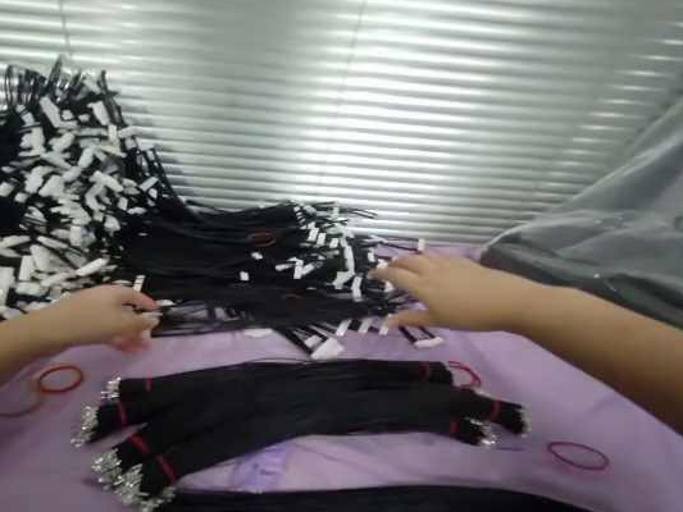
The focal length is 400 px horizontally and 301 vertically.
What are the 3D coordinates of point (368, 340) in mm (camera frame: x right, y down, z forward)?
(28, 122, 438)

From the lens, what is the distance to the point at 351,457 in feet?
0.94

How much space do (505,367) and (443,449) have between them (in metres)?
0.15

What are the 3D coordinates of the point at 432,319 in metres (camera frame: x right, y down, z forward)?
(0.075, 0.073, 0.362)

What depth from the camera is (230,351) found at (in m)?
0.38

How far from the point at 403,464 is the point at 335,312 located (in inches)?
8.60

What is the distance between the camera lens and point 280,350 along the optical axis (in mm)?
391

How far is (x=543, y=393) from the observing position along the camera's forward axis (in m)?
0.41

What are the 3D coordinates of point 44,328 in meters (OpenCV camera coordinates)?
(-0.194, 0.062, 0.227)

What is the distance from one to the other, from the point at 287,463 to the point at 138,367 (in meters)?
0.17

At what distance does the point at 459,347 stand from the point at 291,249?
25.2cm

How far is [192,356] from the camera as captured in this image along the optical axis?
0.36 metres

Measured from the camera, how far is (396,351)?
0.43 meters

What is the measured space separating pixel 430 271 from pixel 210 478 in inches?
10.88

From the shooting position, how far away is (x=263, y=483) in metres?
0.24

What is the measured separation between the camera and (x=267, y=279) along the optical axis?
0.49 metres

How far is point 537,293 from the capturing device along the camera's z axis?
0.31m

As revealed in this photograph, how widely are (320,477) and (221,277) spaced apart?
30.5 cm
